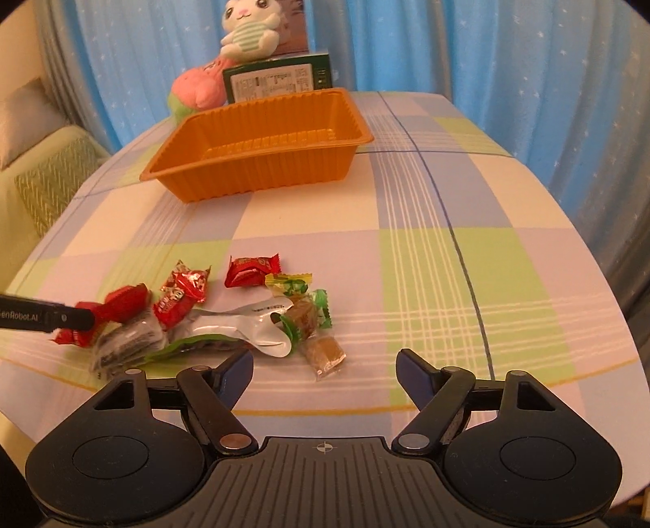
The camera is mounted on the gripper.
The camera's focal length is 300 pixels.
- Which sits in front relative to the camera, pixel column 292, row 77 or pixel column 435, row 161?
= pixel column 435, row 161
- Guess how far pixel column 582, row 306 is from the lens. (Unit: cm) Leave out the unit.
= 19.7
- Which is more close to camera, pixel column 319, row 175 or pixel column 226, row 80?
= pixel column 319, row 175
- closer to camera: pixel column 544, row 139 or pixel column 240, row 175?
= pixel column 240, row 175
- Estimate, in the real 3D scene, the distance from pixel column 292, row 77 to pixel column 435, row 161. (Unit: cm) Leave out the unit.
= 30.8
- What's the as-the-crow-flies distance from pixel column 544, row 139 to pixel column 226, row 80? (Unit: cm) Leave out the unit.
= 84.2
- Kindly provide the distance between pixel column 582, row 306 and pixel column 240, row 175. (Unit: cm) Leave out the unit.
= 37.7
